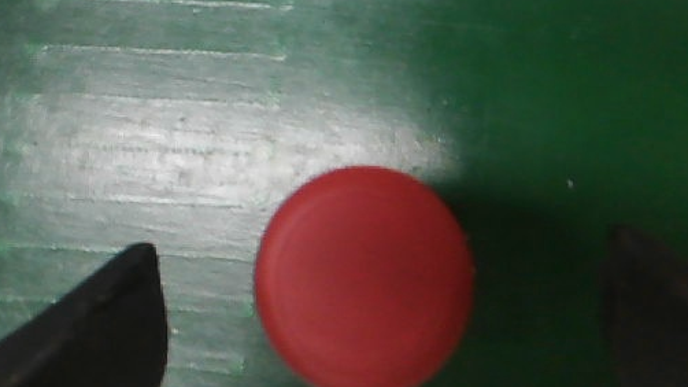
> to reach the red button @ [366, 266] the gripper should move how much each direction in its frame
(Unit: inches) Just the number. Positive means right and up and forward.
-0.2, 0.2, -0.1
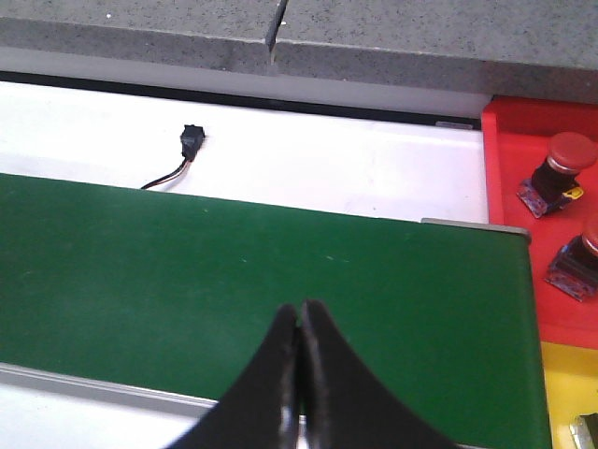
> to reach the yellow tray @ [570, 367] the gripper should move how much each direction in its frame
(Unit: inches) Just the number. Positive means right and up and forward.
7.8, -6.1, 7.2
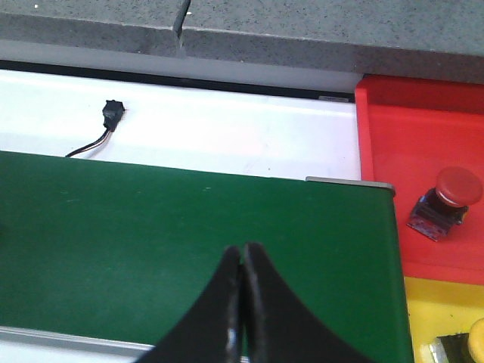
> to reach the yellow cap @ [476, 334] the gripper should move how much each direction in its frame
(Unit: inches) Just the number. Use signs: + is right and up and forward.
6.3, -4.9, 4.2
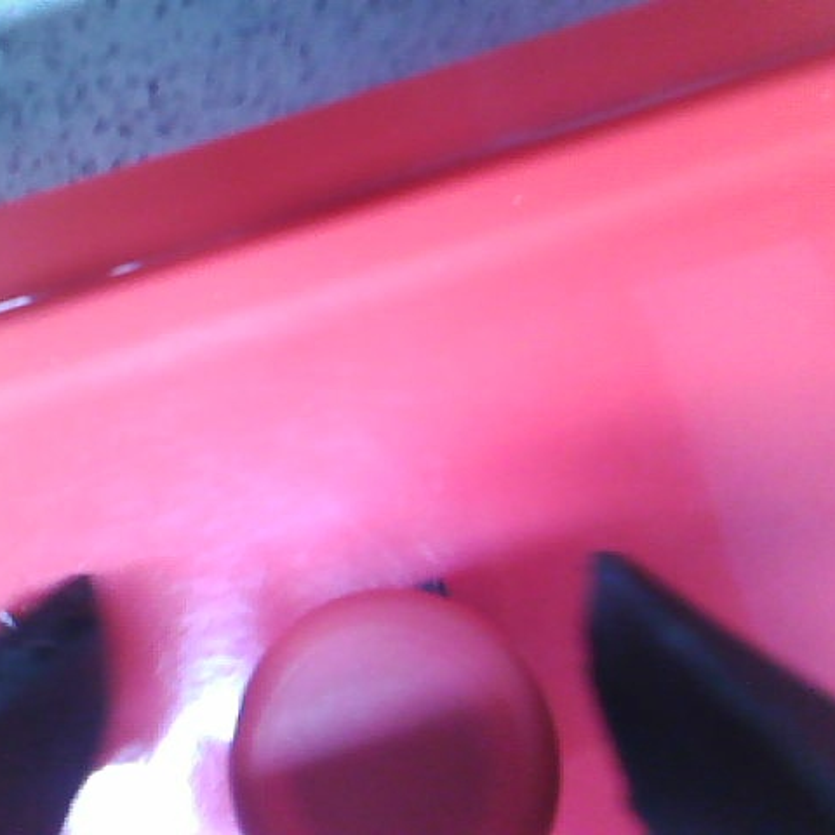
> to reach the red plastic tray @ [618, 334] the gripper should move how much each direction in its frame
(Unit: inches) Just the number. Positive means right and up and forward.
2.2, 0.8, 3.1
